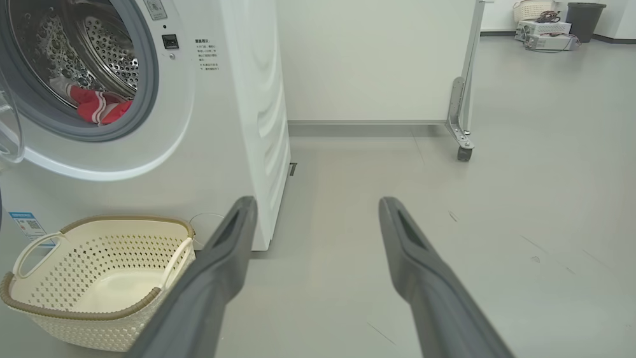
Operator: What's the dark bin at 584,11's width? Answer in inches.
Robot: around 9.5 inches
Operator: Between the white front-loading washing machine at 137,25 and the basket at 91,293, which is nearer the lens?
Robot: the white front-loading washing machine
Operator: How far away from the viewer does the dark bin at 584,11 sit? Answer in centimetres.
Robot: around 226.4 centimetres
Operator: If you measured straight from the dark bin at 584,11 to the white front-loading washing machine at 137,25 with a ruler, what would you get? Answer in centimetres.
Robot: around 315.4 centimetres
